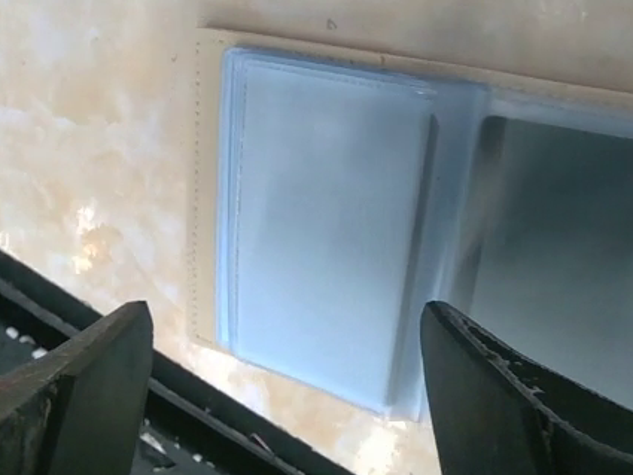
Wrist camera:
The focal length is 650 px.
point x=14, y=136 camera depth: 0.235 m
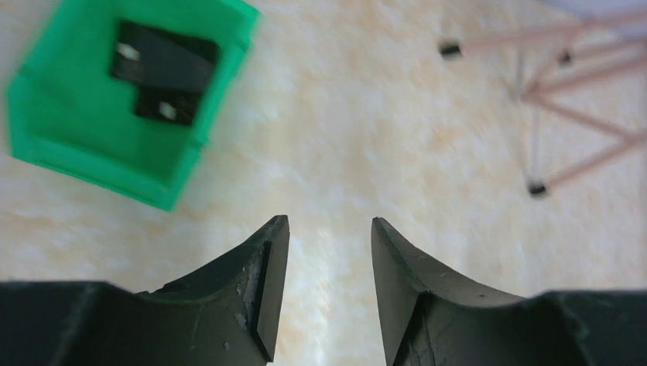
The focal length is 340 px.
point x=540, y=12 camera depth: 0.528 m
